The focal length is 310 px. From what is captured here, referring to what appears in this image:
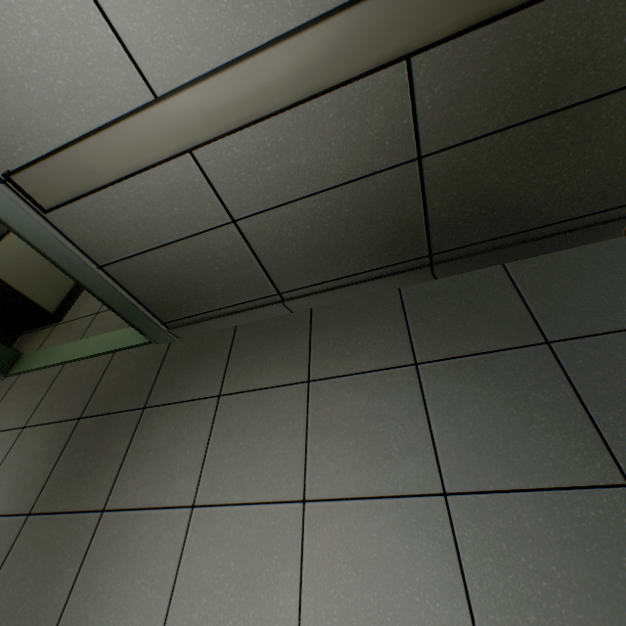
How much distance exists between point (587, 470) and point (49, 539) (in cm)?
219

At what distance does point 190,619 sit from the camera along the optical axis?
1.06 metres

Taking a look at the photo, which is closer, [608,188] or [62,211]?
[608,188]

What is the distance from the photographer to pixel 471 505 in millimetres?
992

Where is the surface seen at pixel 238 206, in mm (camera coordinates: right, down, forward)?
(-326, -463, 1364)

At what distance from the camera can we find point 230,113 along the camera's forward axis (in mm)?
1057

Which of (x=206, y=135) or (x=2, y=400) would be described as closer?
(x=206, y=135)

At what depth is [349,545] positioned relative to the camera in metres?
1.04

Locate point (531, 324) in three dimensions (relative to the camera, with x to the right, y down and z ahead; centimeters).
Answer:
(90, 5, 129)

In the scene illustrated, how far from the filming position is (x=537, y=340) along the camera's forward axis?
1243 mm

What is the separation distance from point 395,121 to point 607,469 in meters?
1.29

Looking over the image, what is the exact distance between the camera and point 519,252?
4.87 feet

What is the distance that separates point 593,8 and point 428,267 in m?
0.95

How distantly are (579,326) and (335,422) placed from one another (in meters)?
1.04

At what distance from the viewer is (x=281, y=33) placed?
0.93 meters

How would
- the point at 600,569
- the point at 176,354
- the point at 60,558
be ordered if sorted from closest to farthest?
the point at 600,569, the point at 60,558, the point at 176,354

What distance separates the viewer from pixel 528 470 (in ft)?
3.27

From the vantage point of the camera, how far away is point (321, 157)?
47.3 inches

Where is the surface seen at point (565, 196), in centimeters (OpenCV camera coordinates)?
(104, -48, 129)

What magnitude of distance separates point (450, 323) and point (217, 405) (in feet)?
3.97

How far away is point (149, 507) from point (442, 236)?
1796 mm

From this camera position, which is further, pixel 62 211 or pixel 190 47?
pixel 62 211

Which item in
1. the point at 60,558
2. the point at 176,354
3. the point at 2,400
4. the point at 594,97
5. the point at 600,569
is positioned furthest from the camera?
the point at 2,400
